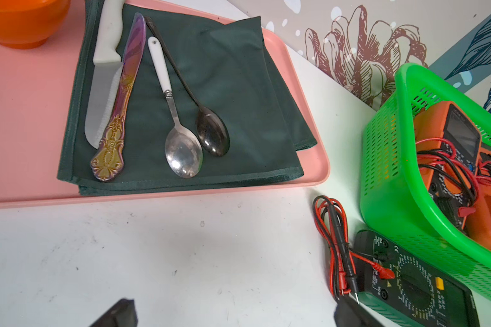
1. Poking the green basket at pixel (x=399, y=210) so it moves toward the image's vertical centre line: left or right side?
right
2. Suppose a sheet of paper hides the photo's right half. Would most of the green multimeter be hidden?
yes
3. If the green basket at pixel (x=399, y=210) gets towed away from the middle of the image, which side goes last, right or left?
left
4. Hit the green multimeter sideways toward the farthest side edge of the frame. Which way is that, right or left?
left
